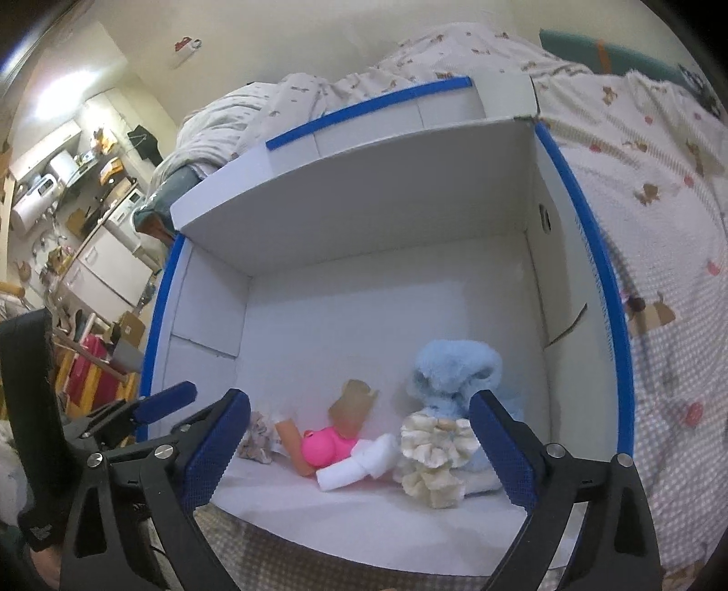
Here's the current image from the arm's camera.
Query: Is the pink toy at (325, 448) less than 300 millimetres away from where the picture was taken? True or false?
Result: True.
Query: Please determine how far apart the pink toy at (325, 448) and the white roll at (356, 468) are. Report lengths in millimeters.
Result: 30 millimetres.
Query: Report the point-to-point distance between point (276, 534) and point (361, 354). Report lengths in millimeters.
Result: 167 millimetres.
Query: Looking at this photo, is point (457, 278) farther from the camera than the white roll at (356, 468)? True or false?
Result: True.
